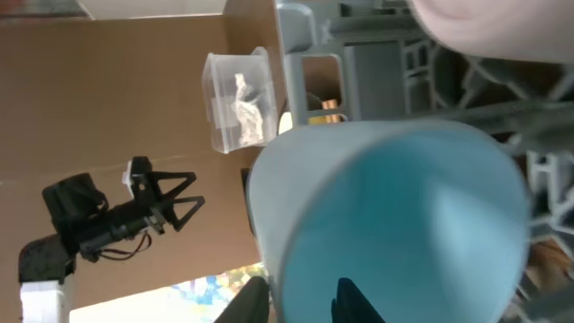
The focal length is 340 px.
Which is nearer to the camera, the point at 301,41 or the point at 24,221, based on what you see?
the point at 301,41

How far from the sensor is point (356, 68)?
22.8 cm

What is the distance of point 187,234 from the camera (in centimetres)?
108.4

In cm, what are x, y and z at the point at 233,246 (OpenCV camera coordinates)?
(-17.4, 28.0, 112.8)

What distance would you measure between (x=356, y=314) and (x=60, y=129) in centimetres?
111.7

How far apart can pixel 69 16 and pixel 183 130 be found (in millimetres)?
426

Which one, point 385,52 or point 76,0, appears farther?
point 76,0

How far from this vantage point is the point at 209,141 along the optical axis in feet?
3.529

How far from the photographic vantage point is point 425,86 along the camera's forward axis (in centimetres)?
23.1

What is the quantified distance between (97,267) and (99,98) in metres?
0.499

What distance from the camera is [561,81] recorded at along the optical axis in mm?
141

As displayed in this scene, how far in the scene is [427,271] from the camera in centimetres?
12.7

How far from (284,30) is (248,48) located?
2.008 ft

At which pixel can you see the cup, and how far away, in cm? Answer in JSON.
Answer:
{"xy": [407, 222], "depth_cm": 13.9}

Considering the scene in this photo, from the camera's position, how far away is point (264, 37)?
2.156ft

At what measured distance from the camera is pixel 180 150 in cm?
105.8

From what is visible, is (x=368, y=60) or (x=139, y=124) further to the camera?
(x=139, y=124)

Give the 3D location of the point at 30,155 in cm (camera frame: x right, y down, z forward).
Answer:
(-70.7, -1.6, 96.0)
